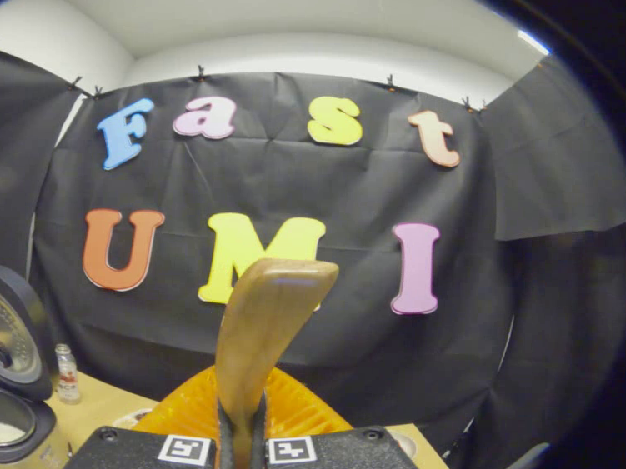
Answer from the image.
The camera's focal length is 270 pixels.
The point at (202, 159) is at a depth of 80.3 centimetres.
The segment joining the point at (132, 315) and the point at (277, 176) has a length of 66.4 centimetres.
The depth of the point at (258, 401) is 8.1 centimetres.
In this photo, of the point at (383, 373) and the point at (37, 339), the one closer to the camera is the point at (37, 339).
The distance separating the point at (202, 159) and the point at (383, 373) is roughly 96.9 centimetres.
